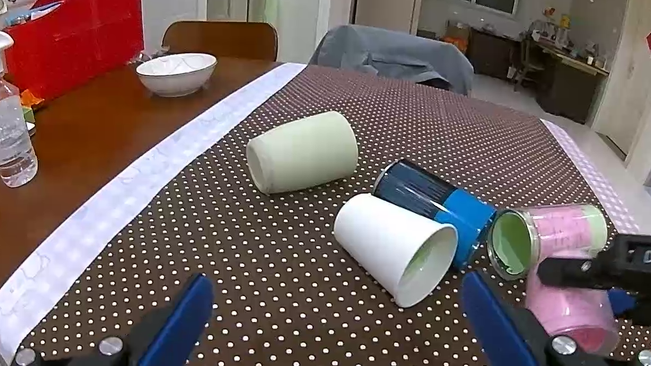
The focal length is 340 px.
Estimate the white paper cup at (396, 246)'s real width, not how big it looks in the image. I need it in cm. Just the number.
6.1

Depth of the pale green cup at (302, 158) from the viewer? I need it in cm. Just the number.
33.7

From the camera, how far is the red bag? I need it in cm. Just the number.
57.9

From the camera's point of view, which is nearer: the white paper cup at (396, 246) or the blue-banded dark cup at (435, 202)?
white paper cup

